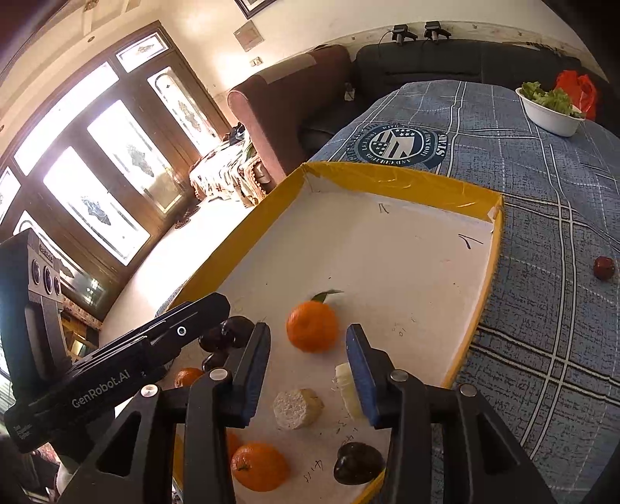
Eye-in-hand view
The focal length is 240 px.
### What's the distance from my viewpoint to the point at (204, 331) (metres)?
0.13 m

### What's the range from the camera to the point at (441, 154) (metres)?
0.25 m

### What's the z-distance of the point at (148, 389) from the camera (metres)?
0.06 m

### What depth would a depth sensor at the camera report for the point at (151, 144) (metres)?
2.11 m

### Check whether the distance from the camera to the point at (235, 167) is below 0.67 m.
No

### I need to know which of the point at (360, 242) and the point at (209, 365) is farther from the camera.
The point at (360, 242)

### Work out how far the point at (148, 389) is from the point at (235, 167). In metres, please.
1.79 m

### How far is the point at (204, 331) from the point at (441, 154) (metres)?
0.32 m

